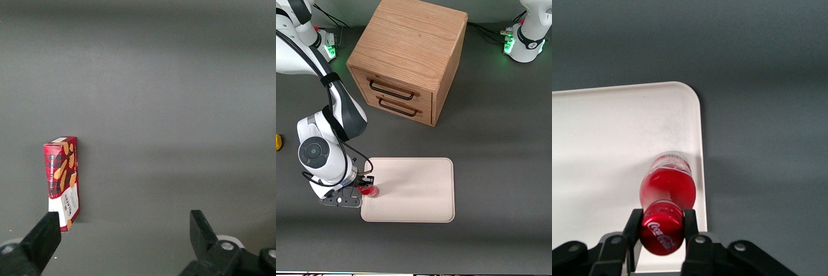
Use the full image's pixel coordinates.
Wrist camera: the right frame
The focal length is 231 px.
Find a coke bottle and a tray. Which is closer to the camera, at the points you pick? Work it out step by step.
Coke bottle: at (666, 200), depth ~ 14.0 cm
Tray: at (571, 149), depth ~ 32.3 cm
Depths: 14.0 < 32.3
Answer: coke bottle
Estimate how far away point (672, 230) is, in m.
0.126
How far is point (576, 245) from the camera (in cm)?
10.6
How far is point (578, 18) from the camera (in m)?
0.305
